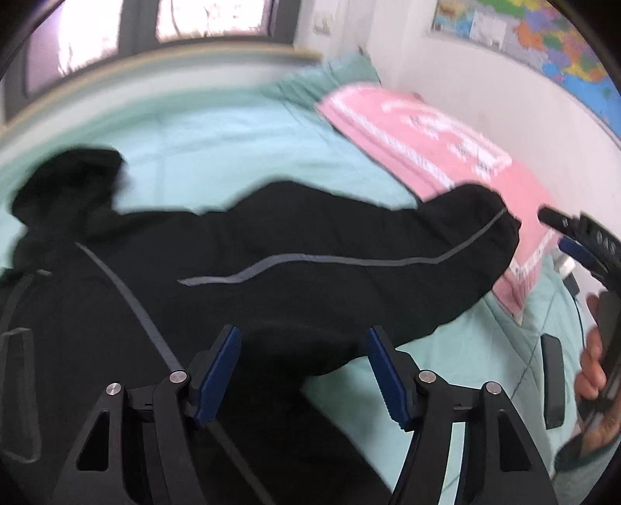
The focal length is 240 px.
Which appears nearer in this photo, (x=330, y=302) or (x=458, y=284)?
(x=330, y=302)

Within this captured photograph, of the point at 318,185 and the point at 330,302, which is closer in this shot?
the point at 330,302

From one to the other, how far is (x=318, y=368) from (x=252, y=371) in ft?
0.16

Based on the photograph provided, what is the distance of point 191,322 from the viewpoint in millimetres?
177

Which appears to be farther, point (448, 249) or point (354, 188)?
point (354, 188)

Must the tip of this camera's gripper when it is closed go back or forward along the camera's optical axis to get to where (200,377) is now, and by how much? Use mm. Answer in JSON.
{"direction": "back", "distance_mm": 59}

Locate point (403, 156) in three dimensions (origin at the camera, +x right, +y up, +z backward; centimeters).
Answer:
(20.2, 22.7, -43.6)

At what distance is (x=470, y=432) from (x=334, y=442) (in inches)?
4.59

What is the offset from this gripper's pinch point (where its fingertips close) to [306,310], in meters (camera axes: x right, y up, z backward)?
(0.000, 0.001, -0.050)

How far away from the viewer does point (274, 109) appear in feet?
1.98

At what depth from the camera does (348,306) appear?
0.622 feet

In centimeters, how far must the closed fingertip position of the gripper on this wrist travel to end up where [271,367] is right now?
5.1

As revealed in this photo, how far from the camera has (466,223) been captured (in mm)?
301

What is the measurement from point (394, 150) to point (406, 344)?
411 millimetres

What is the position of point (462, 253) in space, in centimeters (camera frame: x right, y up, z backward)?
(21.9, 1.6, -28.7)

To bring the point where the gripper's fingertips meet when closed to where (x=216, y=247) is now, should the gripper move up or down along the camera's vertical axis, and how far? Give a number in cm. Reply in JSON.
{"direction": "up", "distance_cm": 5.2}

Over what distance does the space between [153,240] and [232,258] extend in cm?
11.1

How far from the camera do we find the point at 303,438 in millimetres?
138

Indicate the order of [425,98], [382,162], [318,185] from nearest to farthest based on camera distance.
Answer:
[318,185] < [382,162] < [425,98]

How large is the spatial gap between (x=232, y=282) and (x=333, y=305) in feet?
0.28

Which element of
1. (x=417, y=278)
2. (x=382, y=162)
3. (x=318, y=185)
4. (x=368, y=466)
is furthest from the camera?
(x=382, y=162)

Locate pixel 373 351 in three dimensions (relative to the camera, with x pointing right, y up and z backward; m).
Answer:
(0.030, -0.038, -0.099)

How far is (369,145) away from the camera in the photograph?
50.2 cm

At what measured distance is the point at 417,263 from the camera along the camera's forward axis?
0.27 m

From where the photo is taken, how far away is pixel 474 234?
0.953 ft

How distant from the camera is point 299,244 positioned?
22.4 centimetres

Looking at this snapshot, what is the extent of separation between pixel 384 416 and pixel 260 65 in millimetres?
974
